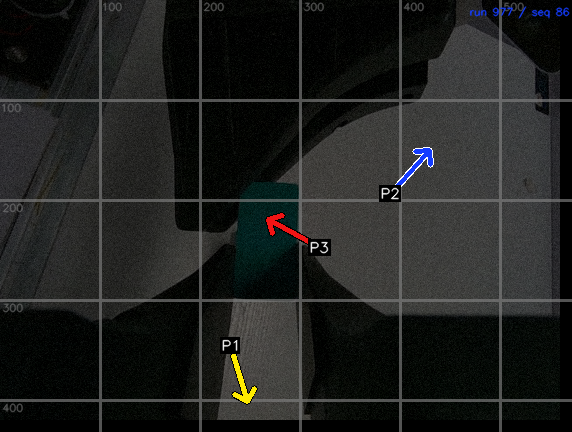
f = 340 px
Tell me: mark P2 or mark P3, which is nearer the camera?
mark P3
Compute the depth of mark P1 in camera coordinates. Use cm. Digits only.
37.4
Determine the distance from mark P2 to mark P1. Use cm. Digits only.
43.0
